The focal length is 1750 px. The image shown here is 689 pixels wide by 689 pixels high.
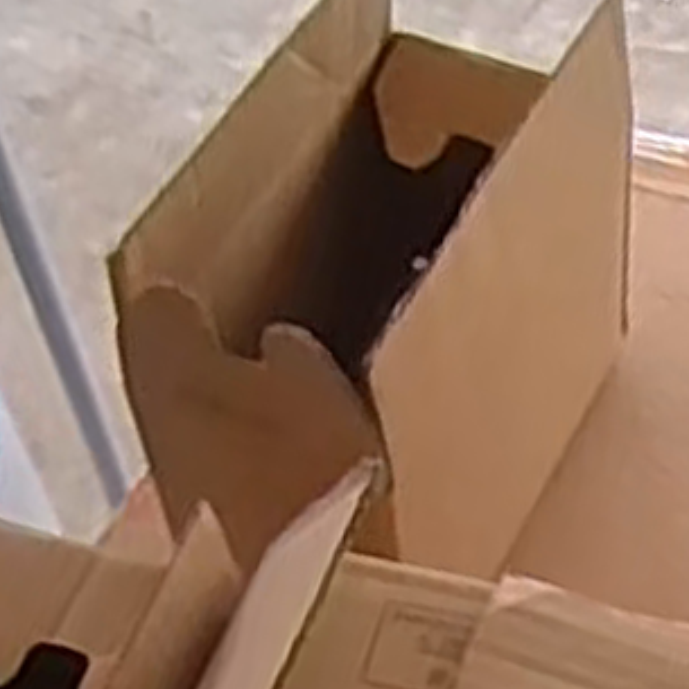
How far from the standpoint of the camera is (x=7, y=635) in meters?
0.52

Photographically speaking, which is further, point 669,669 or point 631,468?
point 631,468

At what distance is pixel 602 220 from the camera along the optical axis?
65.0 cm

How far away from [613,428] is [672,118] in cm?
140.4

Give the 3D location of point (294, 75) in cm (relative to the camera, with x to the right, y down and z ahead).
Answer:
(-1.7, -9.3, 61.5)

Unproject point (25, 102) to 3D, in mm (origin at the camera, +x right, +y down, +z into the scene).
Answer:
(-392, -298, 2232)

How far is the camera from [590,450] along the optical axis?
699 mm

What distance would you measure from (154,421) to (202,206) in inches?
2.85

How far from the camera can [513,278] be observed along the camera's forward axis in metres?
0.57

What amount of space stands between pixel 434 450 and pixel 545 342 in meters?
0.09

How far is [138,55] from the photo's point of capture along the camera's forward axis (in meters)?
2.24

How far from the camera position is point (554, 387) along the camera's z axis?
0.66 m

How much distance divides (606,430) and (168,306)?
0.24 meters

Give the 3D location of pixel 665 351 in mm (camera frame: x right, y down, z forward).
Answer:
(136, 3, 734)

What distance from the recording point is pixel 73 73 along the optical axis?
2.22 metres

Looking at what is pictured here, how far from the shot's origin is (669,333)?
739mm

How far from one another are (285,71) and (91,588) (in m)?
0.19

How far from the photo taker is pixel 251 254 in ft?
2.07

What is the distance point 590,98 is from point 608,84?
0.01 metres
